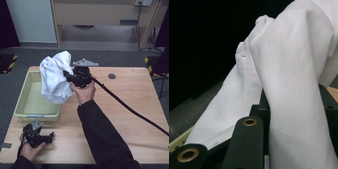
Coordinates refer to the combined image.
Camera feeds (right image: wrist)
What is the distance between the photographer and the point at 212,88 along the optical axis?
5.636 feet

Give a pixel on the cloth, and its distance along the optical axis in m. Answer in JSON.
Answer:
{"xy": [299, 85], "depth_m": 0.076}

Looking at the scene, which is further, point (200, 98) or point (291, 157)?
point (200, 98)

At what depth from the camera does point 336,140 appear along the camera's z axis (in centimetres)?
7.1

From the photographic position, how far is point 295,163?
6.6cm

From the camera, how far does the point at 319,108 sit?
0.233ft

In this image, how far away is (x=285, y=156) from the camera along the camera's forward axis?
6.9 cm

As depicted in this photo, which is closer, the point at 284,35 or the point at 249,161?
the point at 249,161

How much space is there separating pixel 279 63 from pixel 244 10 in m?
1.499

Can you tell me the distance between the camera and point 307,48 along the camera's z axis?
81 millimetres

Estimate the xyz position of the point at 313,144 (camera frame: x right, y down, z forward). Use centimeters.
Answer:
(2.4, 2.4, 6.4)

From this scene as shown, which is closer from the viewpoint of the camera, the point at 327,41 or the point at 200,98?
the point at 327,41

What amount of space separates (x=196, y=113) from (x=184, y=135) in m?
1.205

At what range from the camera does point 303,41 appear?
0.082 metres

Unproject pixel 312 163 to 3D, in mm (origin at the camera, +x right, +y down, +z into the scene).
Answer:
(23, 31, 62)

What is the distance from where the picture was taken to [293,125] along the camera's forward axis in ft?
0.230

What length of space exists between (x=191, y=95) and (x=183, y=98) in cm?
7.2

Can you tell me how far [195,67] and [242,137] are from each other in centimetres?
141.7
